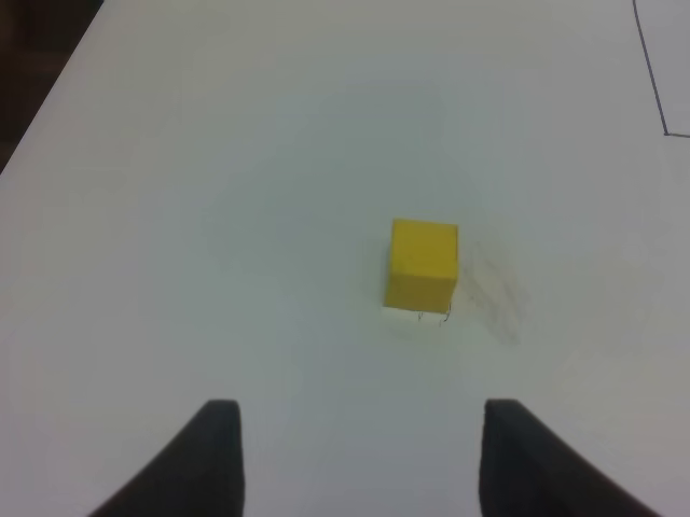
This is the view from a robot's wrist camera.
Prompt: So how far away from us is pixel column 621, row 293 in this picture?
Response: 41.8 cm

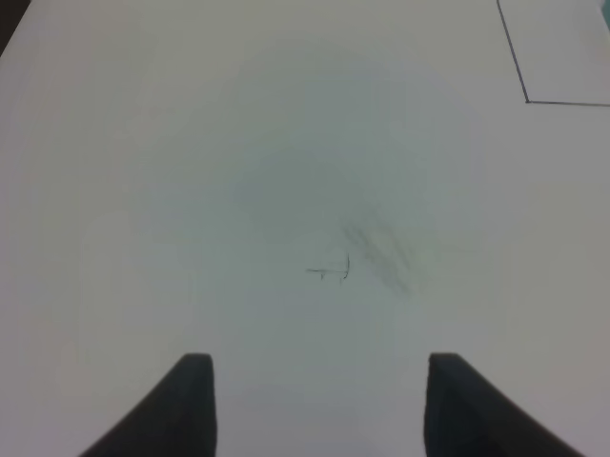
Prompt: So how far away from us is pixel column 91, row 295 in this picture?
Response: 39.8 cm

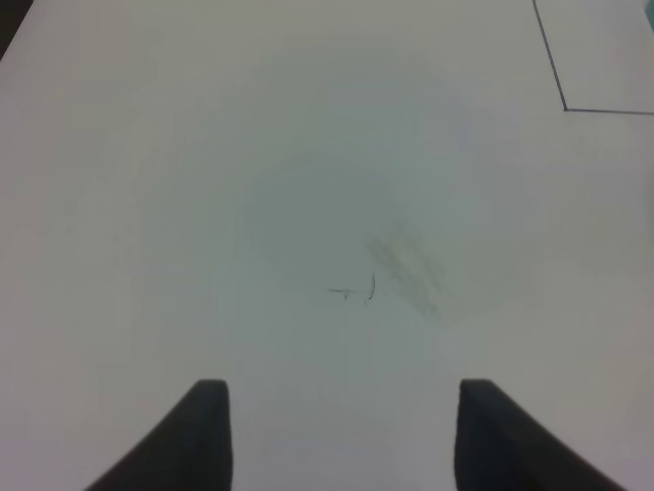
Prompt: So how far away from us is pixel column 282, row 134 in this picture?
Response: 48.8 cm

